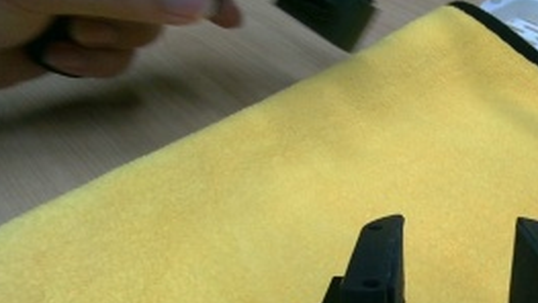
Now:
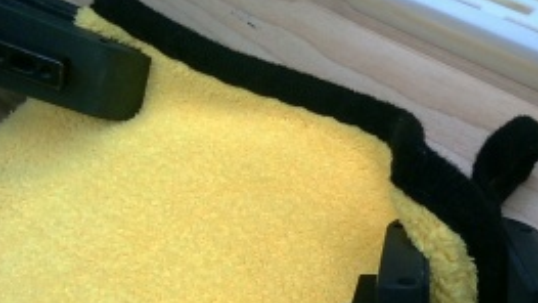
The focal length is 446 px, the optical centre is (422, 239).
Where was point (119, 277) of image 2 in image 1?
[393, 155]
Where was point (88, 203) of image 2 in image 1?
[366, 123]
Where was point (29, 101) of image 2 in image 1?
[316, 73]
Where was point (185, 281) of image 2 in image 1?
[428, 162]
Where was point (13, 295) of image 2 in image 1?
[338, 155]
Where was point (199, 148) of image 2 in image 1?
[419, 110]
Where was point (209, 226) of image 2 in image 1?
[433, 143]
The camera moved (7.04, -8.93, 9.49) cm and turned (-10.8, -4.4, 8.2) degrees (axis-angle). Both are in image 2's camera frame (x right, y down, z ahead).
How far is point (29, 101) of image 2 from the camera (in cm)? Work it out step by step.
Same point in image 1: (316, 73)
Lens distortion: small
Without the rotation = (316, 73) rotated by (10.8, 4.4, -8.2) degrees = (313, -10)
Shift in x = 313 − 29 = 284 px
Pixels from centre = 313 − 422 = -109 px
Depth = (focal length × move right − pixels from centre × move ahead) / shift = (446 × 7.04 − (-109) × 9.49) / 284 = (3139.84 − (-1034.41)) / 284 = 4174.25 / 284 = 14.7 cm
